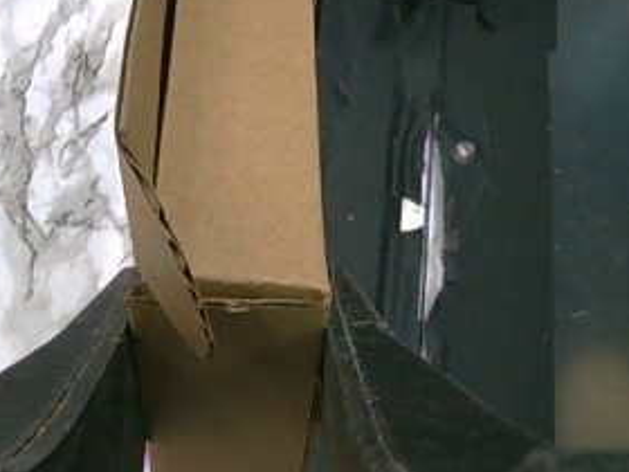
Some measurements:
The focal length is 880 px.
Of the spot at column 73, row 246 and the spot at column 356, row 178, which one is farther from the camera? spot at column 356, row 178
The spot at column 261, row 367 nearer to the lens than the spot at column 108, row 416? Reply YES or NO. NO
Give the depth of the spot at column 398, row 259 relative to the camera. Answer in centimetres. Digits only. 38.5
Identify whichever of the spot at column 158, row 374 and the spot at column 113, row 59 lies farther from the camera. spot at column 113, row 59
